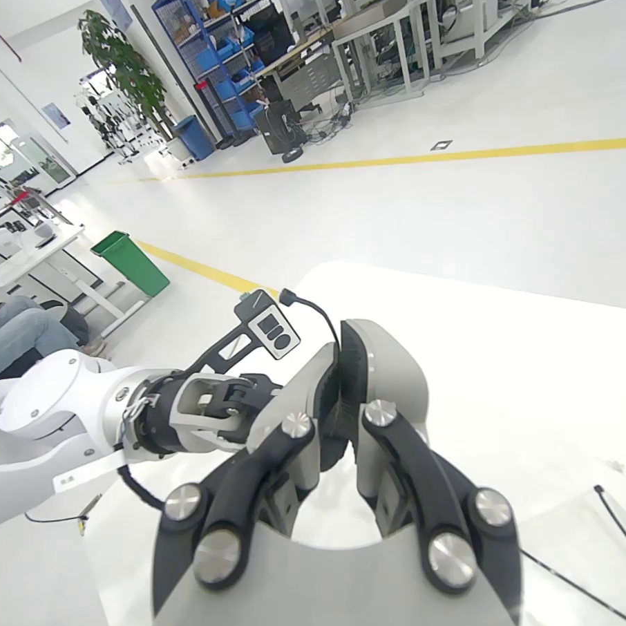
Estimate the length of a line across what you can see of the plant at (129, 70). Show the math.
Actual span ~ 53.5 cm
Edges: (115, 83), (144, 59)
Apparent span = sqrt((144 - 115)**2 + (83 - 59)**2) = 38 px
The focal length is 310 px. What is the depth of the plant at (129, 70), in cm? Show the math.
Distance = focal length * actual span / apparent span = 310 * 53.5 / 38 = 436.4 cm
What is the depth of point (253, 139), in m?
4.529
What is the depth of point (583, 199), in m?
1.398
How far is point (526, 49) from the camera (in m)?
2.704
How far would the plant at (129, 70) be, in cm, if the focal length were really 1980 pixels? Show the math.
Distance = focal length * actual span / apparent span = 1980 * 53.5 / 38 = 2787.6 cm
